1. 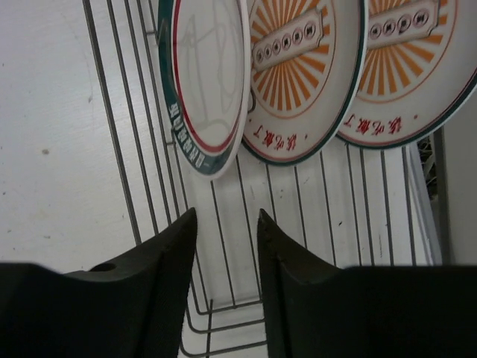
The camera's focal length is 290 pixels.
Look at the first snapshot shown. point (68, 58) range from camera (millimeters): 299
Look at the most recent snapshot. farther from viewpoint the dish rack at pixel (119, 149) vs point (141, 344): dish rack at pixel (119, 149)
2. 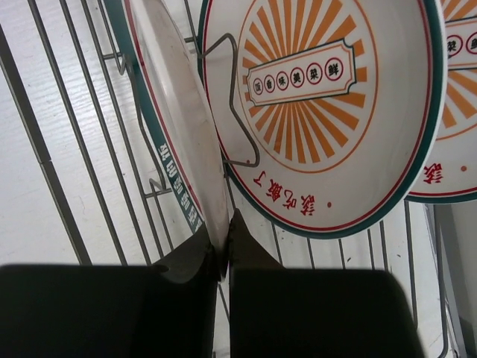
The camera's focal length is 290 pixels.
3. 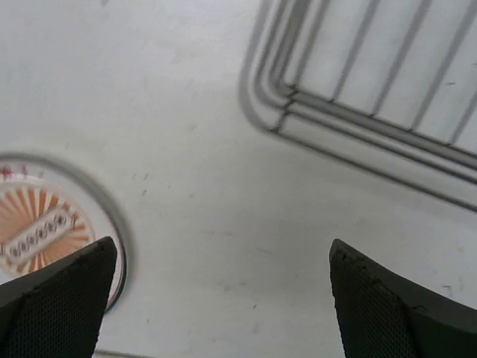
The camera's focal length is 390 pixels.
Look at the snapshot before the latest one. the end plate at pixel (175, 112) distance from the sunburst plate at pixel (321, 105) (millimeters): 104
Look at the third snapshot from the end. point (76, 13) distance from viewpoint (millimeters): 295
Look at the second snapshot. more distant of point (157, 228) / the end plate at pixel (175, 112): point (157, 228)
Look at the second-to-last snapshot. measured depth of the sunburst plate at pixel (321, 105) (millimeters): 161
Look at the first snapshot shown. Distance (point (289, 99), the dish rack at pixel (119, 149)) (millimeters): 190
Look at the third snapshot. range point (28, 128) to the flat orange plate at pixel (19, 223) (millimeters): 93
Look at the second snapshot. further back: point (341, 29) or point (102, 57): point (102, 57)
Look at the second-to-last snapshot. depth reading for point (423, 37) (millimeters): 102
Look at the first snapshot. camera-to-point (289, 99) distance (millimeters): 237
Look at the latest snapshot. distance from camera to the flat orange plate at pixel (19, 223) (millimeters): 356
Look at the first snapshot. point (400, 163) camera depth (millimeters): 352
